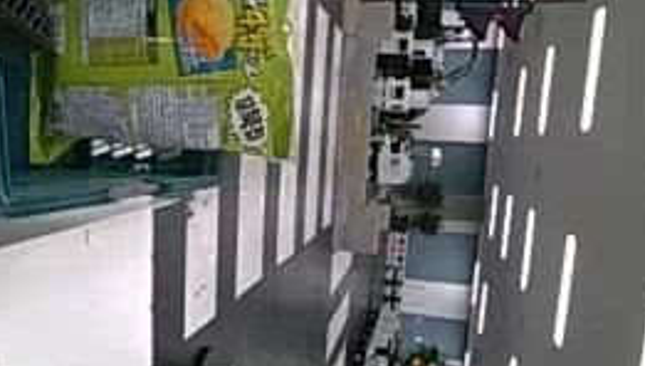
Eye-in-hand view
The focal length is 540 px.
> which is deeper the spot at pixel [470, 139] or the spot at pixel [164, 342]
the spot at pixel [470, 139]
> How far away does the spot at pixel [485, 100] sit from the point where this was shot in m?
roughly 14.65 meters
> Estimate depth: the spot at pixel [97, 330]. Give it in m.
roughly 0.58 meters
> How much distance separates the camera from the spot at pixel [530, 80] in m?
roughly 9.83 meters
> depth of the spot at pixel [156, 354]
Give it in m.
roughly 2.32 meters
